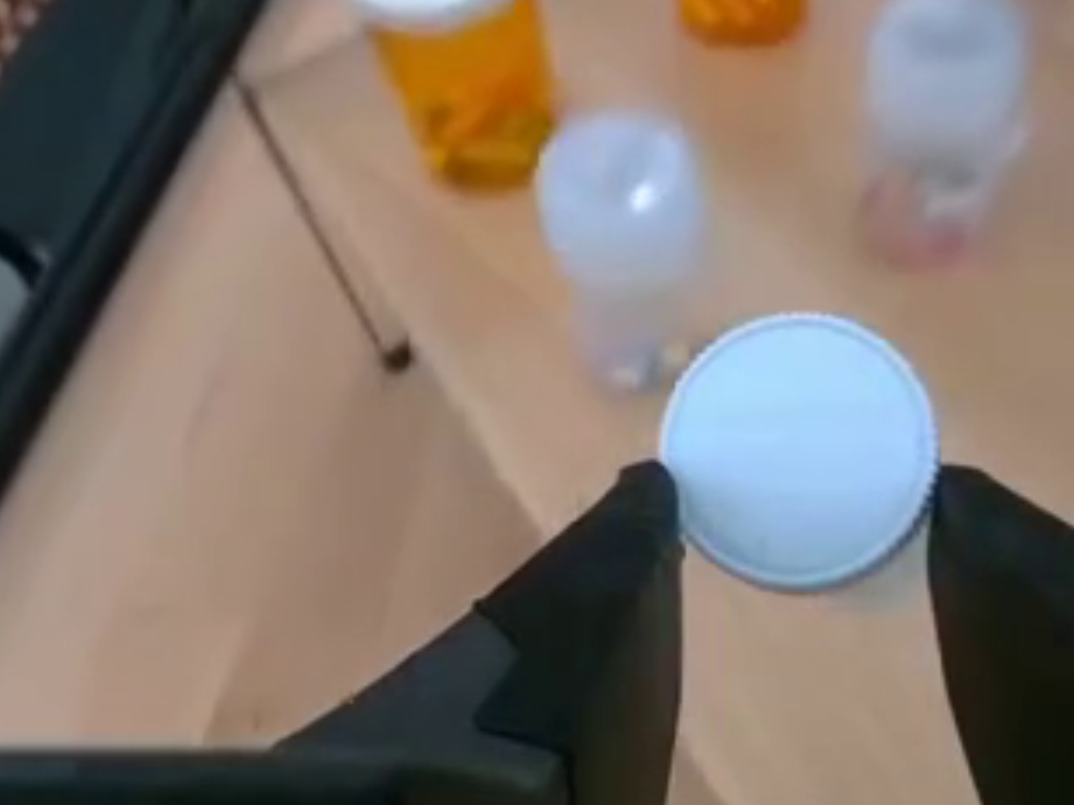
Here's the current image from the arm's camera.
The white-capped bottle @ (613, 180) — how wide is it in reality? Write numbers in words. One inch.
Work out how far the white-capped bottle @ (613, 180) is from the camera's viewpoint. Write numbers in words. Nine inches.
